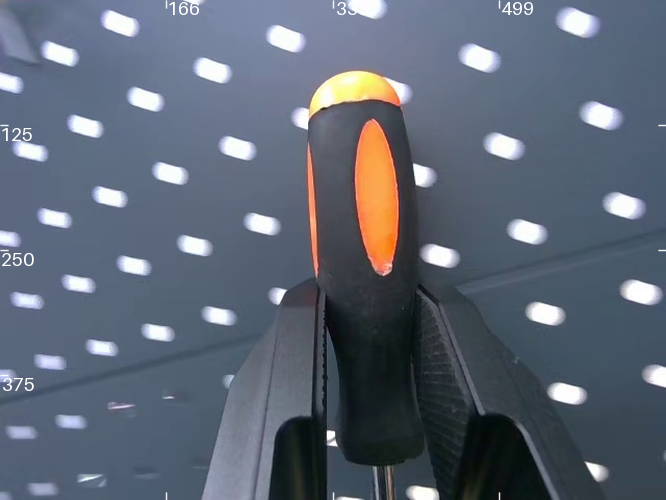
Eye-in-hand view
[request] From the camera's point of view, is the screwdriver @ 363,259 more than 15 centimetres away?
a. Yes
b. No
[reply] b
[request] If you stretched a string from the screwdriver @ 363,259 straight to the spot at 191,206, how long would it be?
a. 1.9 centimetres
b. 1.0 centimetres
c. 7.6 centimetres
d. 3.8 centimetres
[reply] c
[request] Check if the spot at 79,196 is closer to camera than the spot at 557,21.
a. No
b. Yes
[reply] a
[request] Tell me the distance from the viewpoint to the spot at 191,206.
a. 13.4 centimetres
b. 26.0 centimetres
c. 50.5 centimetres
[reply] a
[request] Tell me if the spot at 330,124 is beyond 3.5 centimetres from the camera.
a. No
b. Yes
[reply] b
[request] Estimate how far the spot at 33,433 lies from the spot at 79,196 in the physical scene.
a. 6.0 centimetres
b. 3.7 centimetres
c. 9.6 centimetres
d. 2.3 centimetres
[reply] c
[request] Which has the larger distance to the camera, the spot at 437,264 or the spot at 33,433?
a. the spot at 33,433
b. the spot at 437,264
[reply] a
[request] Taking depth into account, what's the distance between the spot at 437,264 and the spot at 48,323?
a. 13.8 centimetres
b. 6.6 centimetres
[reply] a
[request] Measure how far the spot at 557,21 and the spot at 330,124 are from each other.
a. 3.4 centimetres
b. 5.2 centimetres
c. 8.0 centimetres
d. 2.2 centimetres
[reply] c
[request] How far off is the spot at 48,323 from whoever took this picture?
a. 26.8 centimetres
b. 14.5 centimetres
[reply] b
